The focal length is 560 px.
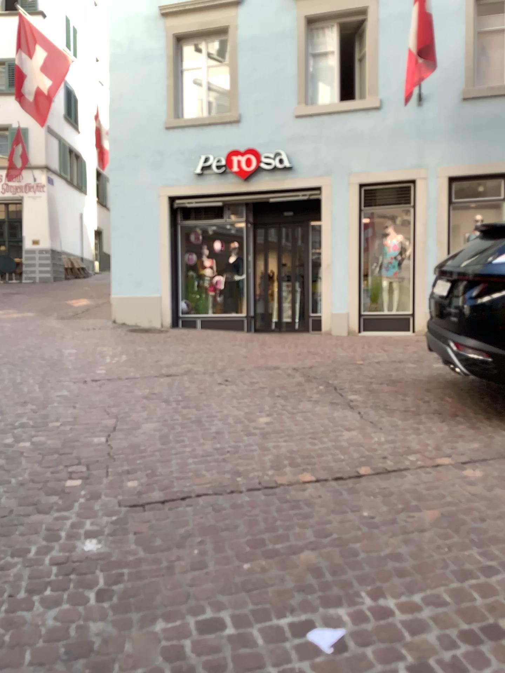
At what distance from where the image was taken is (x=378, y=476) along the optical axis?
3328 mm

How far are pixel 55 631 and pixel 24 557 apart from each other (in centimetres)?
56

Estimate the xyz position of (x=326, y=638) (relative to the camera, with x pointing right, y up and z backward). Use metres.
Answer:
(0.25, -1.06, -1.94)

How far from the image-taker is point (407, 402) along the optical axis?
4.84 metres

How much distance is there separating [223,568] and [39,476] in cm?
150

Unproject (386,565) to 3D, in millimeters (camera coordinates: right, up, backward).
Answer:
(572, -992, -2387)

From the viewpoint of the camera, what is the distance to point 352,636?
1958 millimetres

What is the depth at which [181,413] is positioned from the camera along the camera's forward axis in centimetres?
457

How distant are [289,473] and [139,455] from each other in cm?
101

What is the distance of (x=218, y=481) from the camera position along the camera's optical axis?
3.29m

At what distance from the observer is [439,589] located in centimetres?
221

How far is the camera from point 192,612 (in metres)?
2.10

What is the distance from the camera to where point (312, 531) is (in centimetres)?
270

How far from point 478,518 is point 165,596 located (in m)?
1.59

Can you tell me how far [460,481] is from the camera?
323 centimetres

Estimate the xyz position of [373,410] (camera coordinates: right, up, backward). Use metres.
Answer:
(1.00, -0.63, -4.63)
